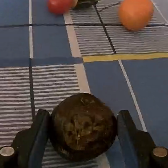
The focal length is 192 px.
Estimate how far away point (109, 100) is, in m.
0.145
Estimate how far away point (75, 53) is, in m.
0.170
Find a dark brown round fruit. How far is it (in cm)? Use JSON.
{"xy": [83, 125], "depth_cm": 10.0}
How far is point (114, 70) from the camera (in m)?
0.165
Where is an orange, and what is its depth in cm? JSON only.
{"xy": [136, 11], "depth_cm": 18.3}
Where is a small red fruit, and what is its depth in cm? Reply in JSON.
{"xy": [58, 2], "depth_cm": 18.8}
